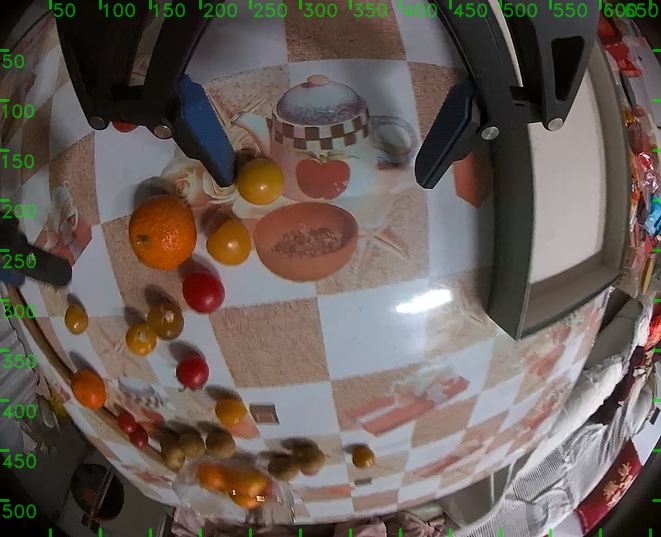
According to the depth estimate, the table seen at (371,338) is 14.8 centimeters from the camera.
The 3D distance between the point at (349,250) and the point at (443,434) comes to 21.9 centimeters.
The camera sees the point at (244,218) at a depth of 12.3 centimeters.
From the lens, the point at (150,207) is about 9.3 centimeters away.
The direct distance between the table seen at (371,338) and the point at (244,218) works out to 10.1 centimeters.
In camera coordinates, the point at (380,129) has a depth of 11.7 centimeters.
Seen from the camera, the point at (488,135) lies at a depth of 6.5 centimeters.
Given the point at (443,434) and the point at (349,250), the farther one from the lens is the point at (443,434).
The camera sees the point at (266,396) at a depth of 15.4 centimeters.
